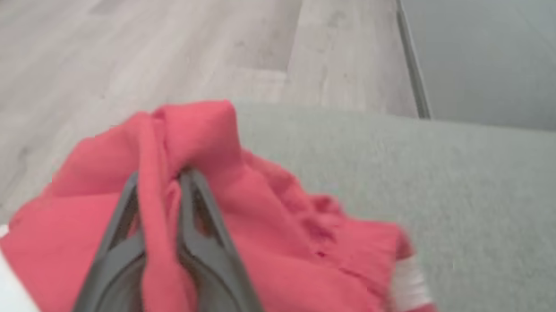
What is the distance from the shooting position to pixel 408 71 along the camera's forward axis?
1.18m

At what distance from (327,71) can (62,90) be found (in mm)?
678

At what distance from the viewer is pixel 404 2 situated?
1.21 metres

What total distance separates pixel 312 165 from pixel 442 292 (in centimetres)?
10.2

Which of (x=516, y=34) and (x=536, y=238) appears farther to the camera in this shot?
(x=516, y=34)

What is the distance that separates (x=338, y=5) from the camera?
1.55 metres

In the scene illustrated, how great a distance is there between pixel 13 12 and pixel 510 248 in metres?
1.69

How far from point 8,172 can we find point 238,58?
2.227 ft

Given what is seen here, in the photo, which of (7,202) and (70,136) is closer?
(7,202)

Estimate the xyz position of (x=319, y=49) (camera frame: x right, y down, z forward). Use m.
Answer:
(0.108, -0.297, 1.278)

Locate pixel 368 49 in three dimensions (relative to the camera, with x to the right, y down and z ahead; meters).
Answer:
(0.239, -0.293, 1.291)

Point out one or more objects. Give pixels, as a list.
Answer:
- garment (301, 240)

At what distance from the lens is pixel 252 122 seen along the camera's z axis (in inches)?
12.78

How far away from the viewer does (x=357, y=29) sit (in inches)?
54.98

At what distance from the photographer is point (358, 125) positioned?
0.33m

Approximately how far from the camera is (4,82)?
3.396 ft

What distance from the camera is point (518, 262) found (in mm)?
233

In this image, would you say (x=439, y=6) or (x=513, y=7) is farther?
(x=439, y=6)
